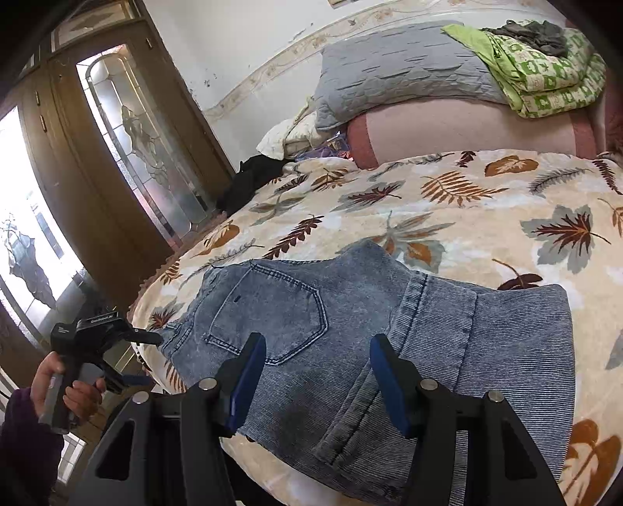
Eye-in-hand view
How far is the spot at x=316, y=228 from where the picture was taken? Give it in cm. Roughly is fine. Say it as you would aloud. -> forty-five centimetres
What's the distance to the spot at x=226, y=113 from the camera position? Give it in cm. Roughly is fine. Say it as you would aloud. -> one hundred thirteen centimetres
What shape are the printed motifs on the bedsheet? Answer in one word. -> Leaf
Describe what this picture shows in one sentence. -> Black and blue gripper jaws reach toward a folded piece of grey-blue denim clothing on a bed with a leaf-patterned sheet, while a person's hand at the left holds another gripper device.
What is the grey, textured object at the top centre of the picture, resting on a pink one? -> A pillow
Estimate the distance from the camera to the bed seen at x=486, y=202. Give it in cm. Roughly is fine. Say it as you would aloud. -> twenty-nine centimetres
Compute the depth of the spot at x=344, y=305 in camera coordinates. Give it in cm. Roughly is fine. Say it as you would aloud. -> twenty-five centimetres
